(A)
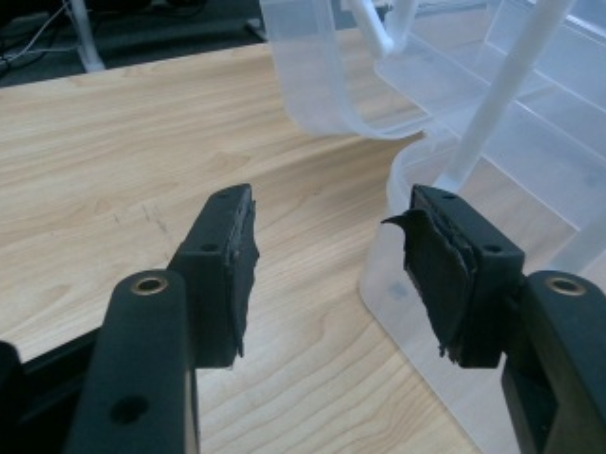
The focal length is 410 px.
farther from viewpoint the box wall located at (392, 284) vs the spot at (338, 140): spot at (338, 140)
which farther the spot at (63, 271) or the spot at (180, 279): spot at (63, 271)
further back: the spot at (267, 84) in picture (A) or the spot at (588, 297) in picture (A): spot at (267, 84) in picture (A)
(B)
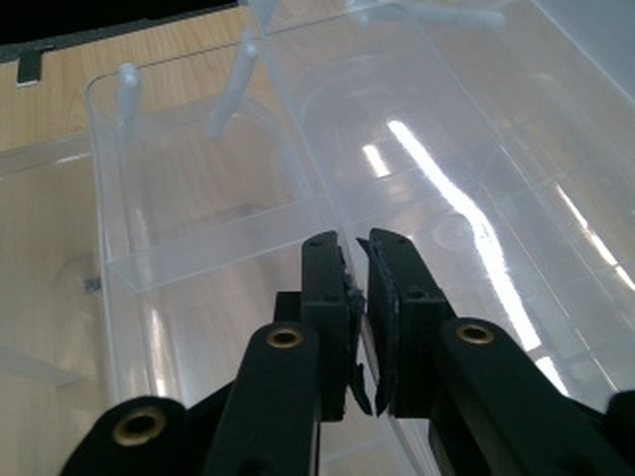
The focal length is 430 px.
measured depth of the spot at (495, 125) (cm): 35.3
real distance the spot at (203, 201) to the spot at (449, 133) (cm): 20.5
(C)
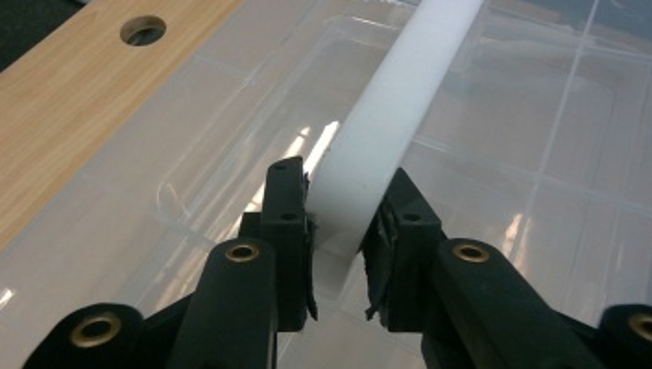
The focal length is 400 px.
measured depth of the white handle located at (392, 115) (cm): 10.2
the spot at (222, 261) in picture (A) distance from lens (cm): 7.9
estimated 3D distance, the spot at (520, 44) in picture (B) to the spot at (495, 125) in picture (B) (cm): 10.5
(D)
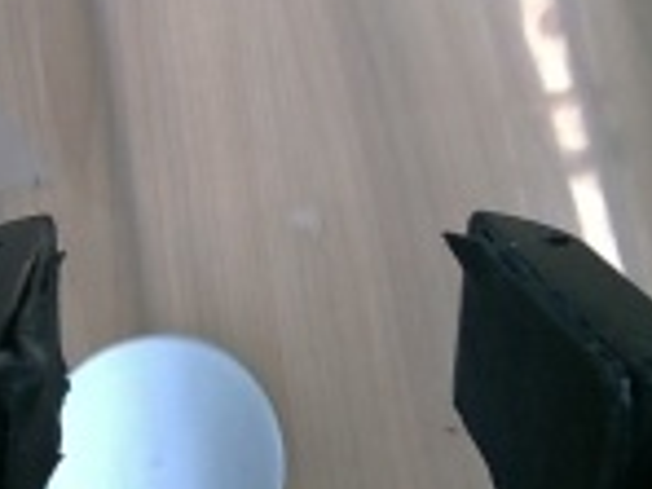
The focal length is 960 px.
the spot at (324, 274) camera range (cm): 21.4
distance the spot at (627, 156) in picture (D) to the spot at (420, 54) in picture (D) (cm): 5.1
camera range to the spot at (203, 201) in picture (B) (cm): 33.7
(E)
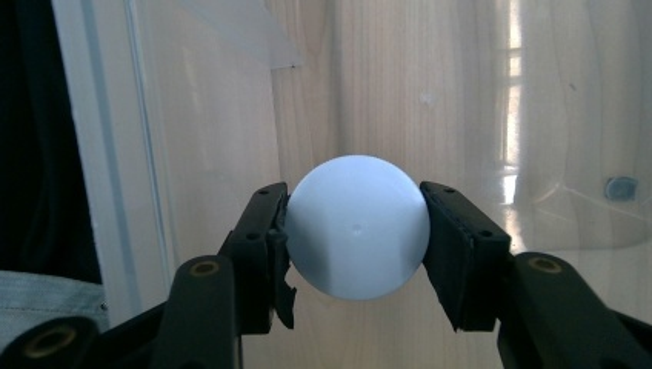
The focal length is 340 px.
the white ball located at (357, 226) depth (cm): 8.8
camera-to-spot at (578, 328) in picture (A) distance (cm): 6.2
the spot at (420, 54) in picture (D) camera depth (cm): 22.1
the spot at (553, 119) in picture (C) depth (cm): 37.5
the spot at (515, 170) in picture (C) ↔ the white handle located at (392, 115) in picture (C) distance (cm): 28.2
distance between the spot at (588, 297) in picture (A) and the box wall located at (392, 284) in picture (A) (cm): 17.0
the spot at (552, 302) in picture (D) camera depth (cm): 8.6
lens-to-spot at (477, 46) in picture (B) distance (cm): 39.6
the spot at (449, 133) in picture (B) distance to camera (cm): 35.2
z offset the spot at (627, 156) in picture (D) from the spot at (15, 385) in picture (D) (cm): 15.1
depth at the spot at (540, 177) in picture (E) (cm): 14.7
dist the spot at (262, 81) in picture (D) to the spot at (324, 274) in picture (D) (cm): 4.6
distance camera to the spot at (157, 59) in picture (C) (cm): 40.7
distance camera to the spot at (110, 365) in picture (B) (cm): 28.0
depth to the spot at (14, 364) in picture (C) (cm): 25.8
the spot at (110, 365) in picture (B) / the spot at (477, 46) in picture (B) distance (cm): 40.1
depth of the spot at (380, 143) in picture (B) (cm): 35.0
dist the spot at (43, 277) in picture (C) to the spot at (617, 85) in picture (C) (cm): 53.4
